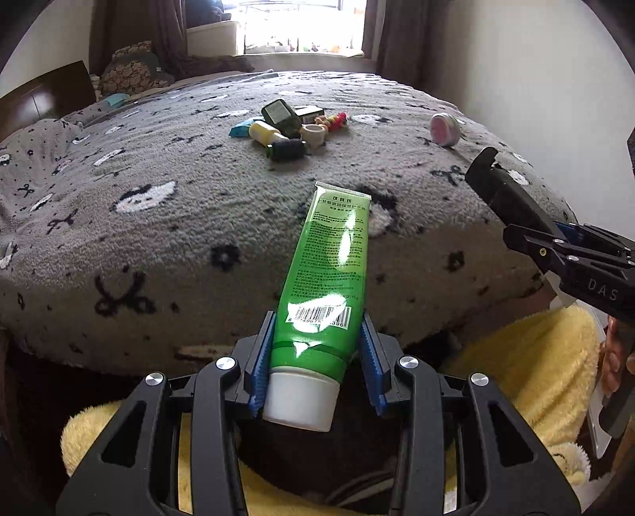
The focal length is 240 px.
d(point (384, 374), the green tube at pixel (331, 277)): 5.8cm.
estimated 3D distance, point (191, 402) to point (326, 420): 4.9cm.
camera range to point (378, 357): 8.1cm.
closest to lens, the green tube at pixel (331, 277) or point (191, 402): Point (191, 402).
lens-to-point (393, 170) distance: 29.0cm.
